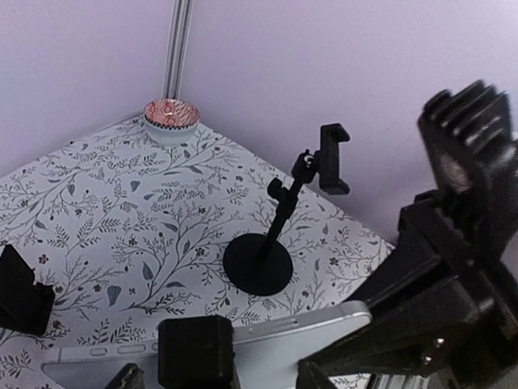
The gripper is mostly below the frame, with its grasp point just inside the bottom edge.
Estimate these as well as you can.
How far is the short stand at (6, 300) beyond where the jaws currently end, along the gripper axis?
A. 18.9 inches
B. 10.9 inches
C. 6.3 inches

C

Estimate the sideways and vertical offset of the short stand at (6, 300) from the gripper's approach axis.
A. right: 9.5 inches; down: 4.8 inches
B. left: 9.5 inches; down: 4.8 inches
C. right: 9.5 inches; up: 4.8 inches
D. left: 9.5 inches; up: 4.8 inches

B

